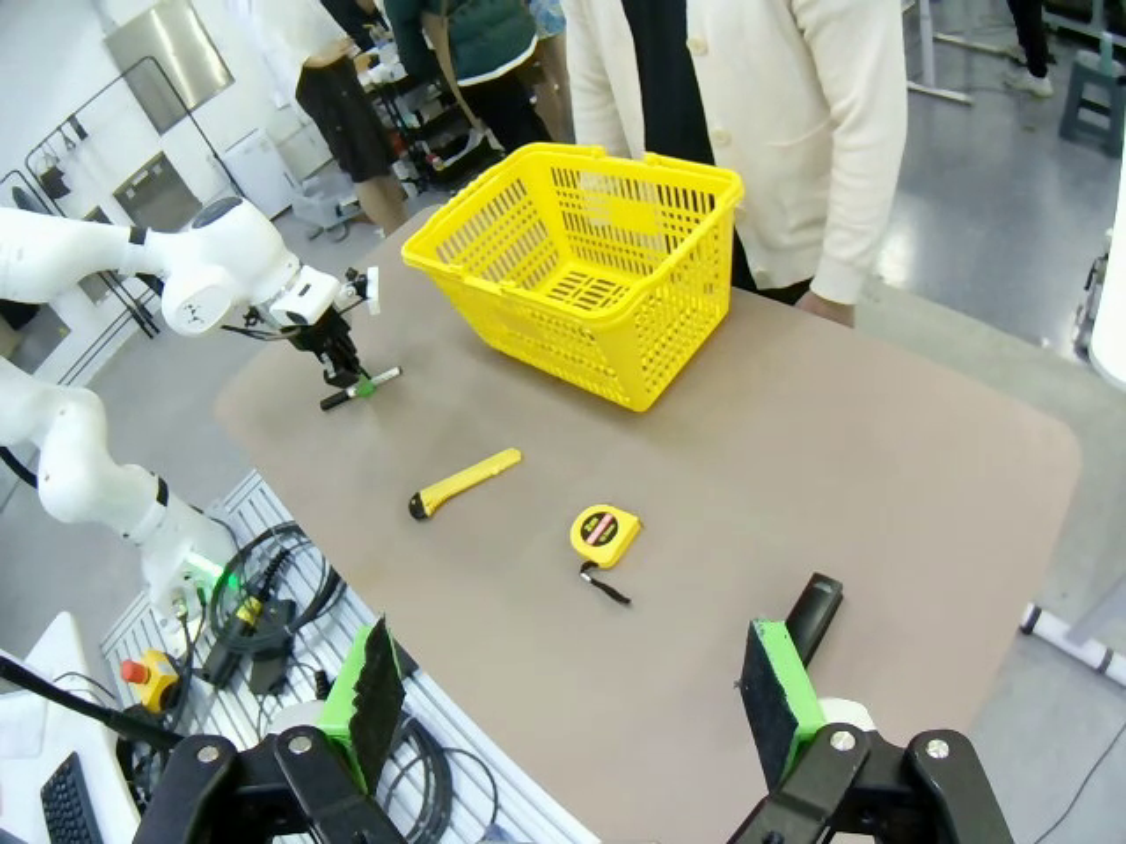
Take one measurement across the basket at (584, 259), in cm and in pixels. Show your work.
Physical size ≈ 27.5 cm
Edges: (527, 363), (618, 161)
Apparent size = √((618 - 527)² + (363 - 161)²) = 222 px
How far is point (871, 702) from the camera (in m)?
0.461
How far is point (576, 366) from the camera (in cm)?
71.3
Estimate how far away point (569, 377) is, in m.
0.760
